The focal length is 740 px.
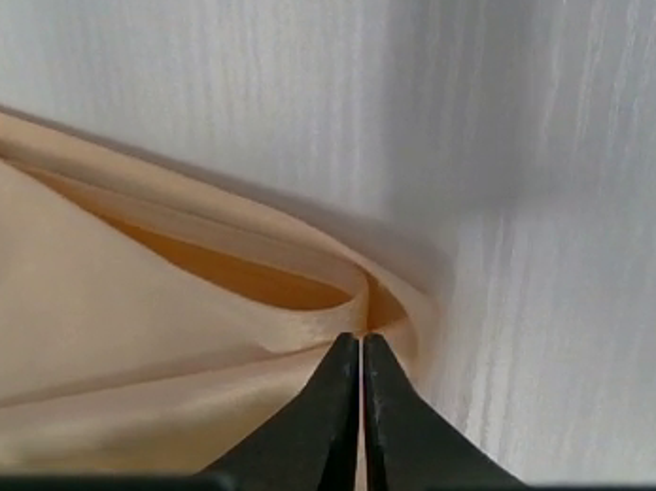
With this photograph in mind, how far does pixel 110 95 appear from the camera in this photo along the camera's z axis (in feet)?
0.584

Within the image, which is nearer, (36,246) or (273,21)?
(273,21)

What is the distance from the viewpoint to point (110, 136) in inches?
7.27

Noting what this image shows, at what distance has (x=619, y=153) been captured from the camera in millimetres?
147

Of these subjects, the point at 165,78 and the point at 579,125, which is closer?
the point at 579,125

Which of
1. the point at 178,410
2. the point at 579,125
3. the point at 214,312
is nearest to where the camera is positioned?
the point at 579,125

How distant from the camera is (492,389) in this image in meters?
0.190

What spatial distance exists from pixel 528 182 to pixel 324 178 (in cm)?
4.6

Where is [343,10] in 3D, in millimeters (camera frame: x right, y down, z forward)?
(3, -47, 149)

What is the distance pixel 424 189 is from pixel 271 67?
0.140 ft

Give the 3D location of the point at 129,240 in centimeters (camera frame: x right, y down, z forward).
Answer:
(-5.3, -0.1, 20.1)

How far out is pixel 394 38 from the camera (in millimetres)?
149

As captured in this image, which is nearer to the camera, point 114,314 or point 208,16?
point 208,16

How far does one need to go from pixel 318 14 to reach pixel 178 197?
0.203ft

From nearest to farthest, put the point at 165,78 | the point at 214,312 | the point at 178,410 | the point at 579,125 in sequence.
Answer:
the point at 579,125 → the point at 165,78 → the point at 214,312 → the point at 178,410

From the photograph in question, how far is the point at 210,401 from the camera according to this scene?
0.731ft

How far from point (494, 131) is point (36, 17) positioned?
0.107 metres

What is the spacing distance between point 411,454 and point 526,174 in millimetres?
87

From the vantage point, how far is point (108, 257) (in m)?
0.207

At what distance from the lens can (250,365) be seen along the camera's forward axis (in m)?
0.211

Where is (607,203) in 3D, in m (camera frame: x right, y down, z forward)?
(0.059, -0.009, 0.153)

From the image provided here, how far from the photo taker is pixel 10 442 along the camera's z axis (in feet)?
0.873
